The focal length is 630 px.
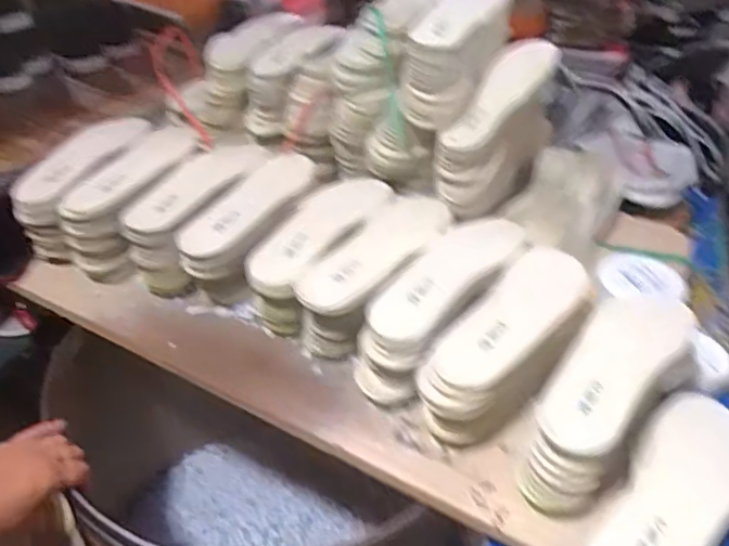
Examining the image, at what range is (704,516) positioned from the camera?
0.545 m

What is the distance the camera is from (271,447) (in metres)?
1.177

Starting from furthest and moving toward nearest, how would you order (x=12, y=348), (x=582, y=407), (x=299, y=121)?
(x=12, y=348) → (x=299, y=121) → (x=582, y=407)

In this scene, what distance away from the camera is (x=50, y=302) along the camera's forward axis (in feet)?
2.707

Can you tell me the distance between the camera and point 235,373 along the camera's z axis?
72.4 cm

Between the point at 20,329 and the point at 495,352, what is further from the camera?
the point at 20,329

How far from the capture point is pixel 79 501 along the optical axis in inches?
24.40

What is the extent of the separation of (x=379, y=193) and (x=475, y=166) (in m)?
0.129

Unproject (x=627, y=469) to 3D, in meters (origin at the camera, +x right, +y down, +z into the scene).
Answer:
(0.255, 0.191, 0.615)

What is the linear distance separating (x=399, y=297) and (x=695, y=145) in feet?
2.183

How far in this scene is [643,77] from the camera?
122.2 centimetres

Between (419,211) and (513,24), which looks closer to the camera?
(419,211)

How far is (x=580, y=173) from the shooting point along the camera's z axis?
2.961 feet

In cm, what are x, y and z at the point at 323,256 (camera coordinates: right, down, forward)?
(-4.7, -1.9, 72.5)

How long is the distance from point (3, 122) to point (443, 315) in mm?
820

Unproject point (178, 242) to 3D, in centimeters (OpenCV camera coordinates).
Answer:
(-21.7, -3.6, 73.9)

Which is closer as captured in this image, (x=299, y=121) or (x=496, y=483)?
(x=496, y=483)

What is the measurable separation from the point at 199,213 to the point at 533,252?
39.6cm

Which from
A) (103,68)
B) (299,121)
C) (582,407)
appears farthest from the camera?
(103,68)

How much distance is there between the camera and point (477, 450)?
645 millimetres

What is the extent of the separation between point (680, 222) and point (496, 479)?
574mm

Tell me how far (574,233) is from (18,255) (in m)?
0.731

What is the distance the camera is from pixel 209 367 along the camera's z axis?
0.732 meters
